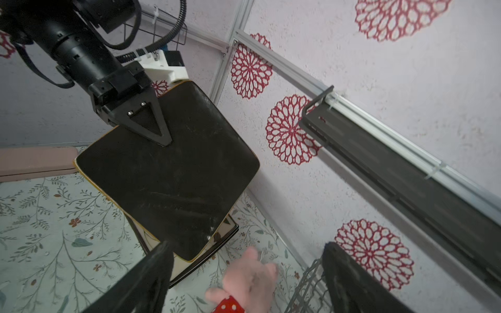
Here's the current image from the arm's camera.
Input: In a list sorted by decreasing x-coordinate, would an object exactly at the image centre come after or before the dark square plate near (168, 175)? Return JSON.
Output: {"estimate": "before"}
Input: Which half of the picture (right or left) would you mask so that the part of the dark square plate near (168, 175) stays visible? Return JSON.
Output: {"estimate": "right"}
